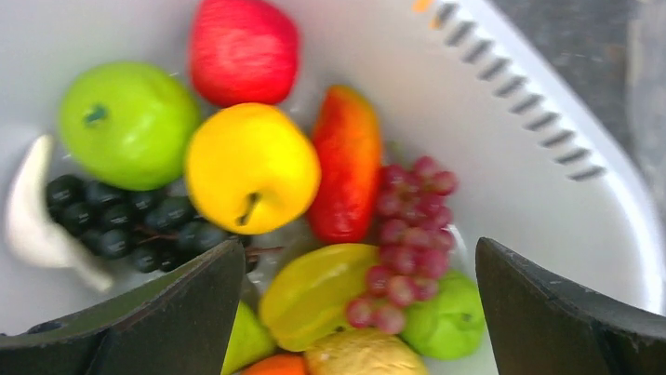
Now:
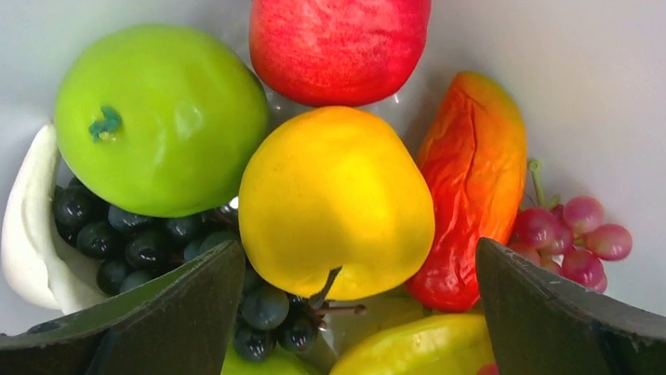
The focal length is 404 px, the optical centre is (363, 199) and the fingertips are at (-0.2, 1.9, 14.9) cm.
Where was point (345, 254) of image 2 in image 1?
[258, 186]
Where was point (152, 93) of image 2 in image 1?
[127, 94]
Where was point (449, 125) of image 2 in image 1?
[327, 116]
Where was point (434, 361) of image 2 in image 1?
[335, 275]
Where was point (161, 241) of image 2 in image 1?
[129, 210]
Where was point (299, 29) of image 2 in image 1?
[217, 55]
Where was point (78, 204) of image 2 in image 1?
[64, 190]
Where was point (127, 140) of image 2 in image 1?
[111, 123]
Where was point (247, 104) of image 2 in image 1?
[187, 106]
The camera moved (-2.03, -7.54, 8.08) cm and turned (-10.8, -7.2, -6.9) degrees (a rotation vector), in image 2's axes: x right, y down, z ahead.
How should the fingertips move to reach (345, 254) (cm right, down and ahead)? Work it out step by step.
In image 1: (258, 186)
Lens distortion: small
Without the rotation = (258, 186) rotated by (10.8, 7.2, 6.9) degrees = (316, 100)
Disparity in y = 100 - 254 = -154 px
Pixels from centre = 100 - 199 = -99 px
Depth = (focal length × move down - pixels from centre × move ahead) / disparity = (404 × (-7.54) - (-99) × 8.08) / (-154) = (-3046.16 - (-799.92)) / (-154) = -2246.24 / (-154) = 14.6 cm
Right of the camera = (x - centre x) × depth / focal length = (345 - 363) × 14.6 / 404 = -0.7 cm
Down from the camera = (y - centre y) × depth / focal length = (254 - 199) × 14.6 / 404 = 2.0 cm
From the fingertips = (right, down, depth) - fingertips = (-0.7, 2.0, 14.6) - (-0.2, 1.9, 14.9) = (-0.5, 0.1, -0.3) cm
Between the fingers? yes
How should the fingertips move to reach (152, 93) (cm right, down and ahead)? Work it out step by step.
In image 1: (127, 94)
Lens distortion: small
Without the rotation = (127, 94) rotated by (10.8, 7.2, 6.9) degrees = (195, -9)
Disparity in y = -9 - 93 = -102 px
Pixels from centre = -9 - 199 = -208 px
Depth = (focal length × move down - pixels from centre × move ahead) / disparity = (404 × (-7.54) - (-208) × 8.08) / (-102) = (-3046.16 - (-1680.64)) / (-102) = -1365.52 / (-102) = 13.4 cm
Right of the camera = (x - centre x) × depth / focal length = (152 - 363) × 13.4 / 404 = -7.0 cm
Down from the camera = (y - centre y) × depth / focal length = (93 - 199) × 13.4 / 404 = -3.5 cm
From the fingertips = (right, down, depth) - fingertips = (-7.0, -3.5, 13.4) - (-0.2, 1.9, 14.9) = (-6.8, -5.4, -1.5) cm
Between the fingers? no
